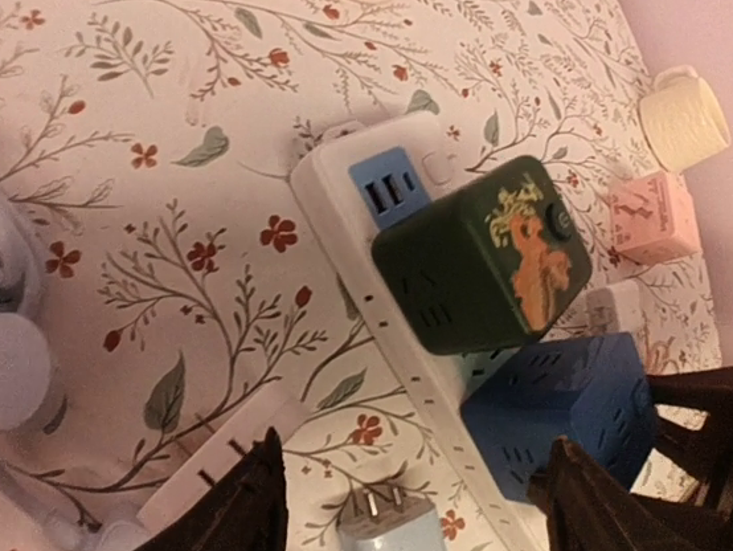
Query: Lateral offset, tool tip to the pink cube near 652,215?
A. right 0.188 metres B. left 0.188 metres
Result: A.
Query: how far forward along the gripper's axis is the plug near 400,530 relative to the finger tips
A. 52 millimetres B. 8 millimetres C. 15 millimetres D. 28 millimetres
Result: D.
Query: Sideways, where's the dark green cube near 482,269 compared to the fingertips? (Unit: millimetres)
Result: Right 20 millimetres.
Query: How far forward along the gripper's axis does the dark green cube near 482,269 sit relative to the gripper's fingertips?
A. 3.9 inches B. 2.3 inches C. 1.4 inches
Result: B.
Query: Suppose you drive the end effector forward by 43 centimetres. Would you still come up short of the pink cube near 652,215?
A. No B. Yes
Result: A.
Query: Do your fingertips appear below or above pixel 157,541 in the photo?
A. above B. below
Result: A.
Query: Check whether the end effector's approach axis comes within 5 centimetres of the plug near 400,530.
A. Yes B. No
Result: B.
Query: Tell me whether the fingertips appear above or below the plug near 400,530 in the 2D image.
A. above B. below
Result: A.
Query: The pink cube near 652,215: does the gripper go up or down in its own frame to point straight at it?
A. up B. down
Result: B.
